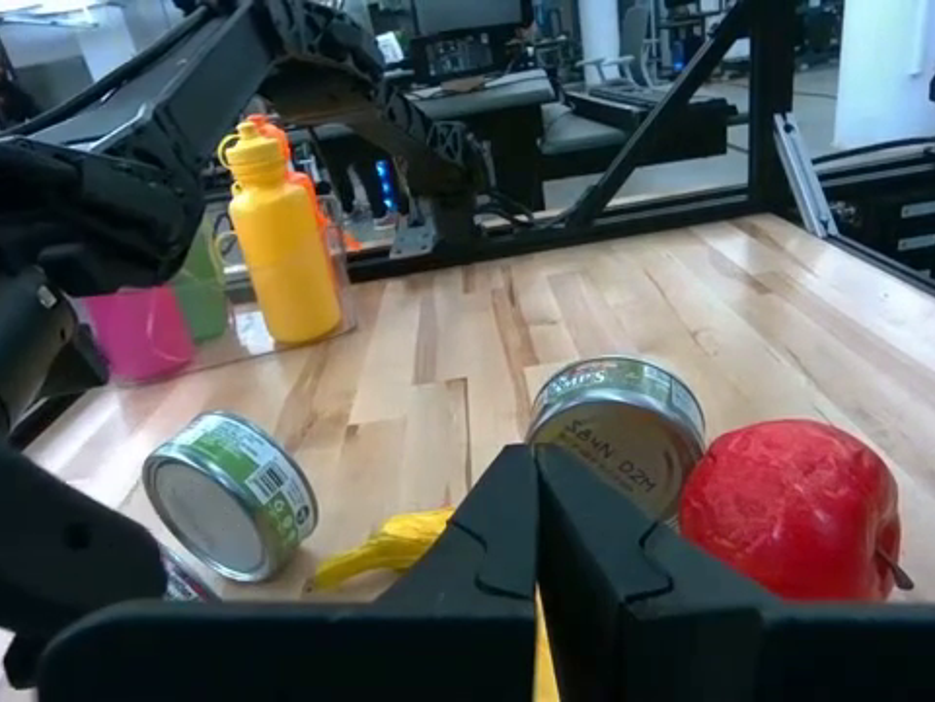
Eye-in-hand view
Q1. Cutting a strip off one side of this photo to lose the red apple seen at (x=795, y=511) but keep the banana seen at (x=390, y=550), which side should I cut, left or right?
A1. right

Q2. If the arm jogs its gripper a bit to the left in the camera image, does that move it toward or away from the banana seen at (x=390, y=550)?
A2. toward

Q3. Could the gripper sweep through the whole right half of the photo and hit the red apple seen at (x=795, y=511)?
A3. yes

